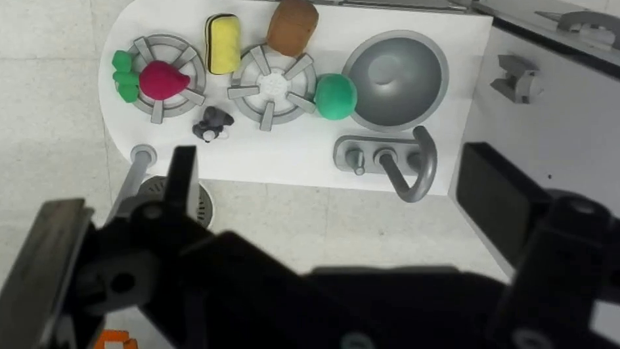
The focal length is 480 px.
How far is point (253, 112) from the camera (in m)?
0.741
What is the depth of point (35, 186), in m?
1.355
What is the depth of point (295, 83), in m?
0.733
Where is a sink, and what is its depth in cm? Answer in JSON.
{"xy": [399, 81], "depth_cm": 74.3}
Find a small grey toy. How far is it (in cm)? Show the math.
Position in the image: (213, 123)
Opposite edges: (202, 139), (222, 111)
Apparent span = sqrt((222 - 202)^2 + (139 - 111)^2) = 34 px
Physical span ≈ 5.4 cm
Depth = focal length * physical span / apparent span = 480 * 5.4 / 34 = 76.2 cm
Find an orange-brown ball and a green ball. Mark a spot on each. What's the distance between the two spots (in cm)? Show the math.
Orange-brown ball: pixel (293, 26), depth ≈ 63.6 cm
Green ball: pixel (335, 96), depth ≈ 68.1 cm
Gap in the image plane ≈ 11.1 cm
Depth gap = 68.1 - 63.6 = 4.5 cm
Distance = sqrt(gap in the image plane^2 + depth gap^2) = sqrt(11.1^2 + 4.5^2) = 12.0 cm
